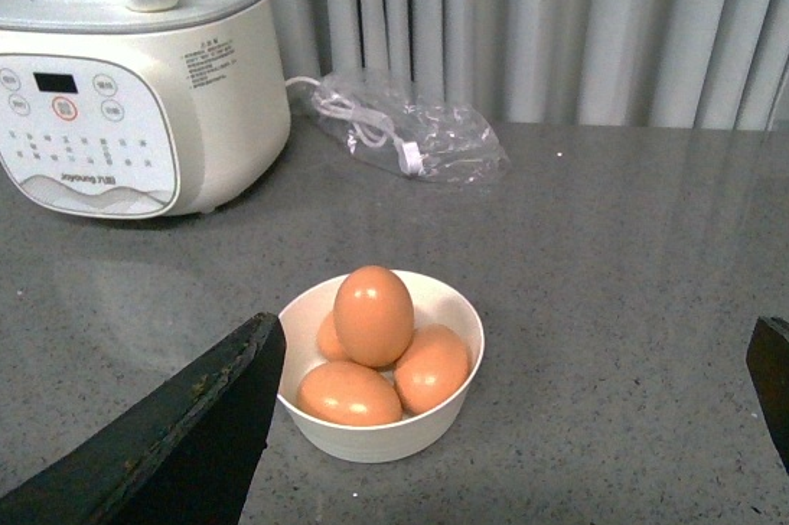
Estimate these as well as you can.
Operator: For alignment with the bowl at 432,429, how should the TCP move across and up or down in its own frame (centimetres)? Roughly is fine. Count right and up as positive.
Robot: (-2, -17)
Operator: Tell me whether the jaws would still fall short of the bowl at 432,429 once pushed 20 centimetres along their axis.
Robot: No
